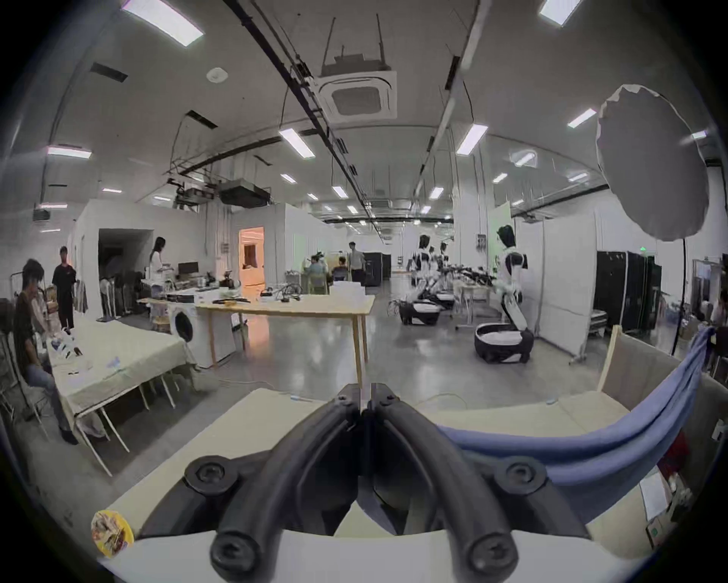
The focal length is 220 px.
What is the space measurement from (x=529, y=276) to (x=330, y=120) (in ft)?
13.00

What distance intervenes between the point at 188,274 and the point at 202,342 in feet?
17.45

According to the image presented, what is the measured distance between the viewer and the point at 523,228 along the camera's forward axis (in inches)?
116.03

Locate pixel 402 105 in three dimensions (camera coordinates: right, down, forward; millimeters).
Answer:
(936, -4642, 3994)

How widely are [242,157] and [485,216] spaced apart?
8257mm

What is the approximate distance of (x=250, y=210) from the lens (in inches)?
255.79

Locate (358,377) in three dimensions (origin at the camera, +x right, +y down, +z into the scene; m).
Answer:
(-0.047, 0.719, 1.733)

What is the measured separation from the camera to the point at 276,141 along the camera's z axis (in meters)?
3.44

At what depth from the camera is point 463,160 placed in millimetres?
4833

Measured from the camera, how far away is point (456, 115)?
13.466 ft

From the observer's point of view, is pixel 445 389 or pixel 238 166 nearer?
pixel 445 389

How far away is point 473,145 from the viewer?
3.19 meters

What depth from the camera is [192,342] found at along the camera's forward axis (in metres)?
1.85

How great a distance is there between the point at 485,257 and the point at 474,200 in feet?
5.12

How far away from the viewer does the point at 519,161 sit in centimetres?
533.2

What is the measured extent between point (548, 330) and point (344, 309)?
292.0 cm

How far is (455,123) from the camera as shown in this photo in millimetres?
4466

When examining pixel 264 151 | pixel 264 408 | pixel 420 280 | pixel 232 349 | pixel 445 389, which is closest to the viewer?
pixel 264 408

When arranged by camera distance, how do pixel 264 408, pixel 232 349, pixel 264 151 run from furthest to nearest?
pixel 264 151
pixel 232 349
pixel 264 408

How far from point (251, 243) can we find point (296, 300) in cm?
613.4

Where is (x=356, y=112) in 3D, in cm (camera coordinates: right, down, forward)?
(-11.0, -253.1, 234.0)

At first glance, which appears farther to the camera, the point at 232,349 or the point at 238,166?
the point at 238,166

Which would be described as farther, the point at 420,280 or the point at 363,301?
the point at 420,280
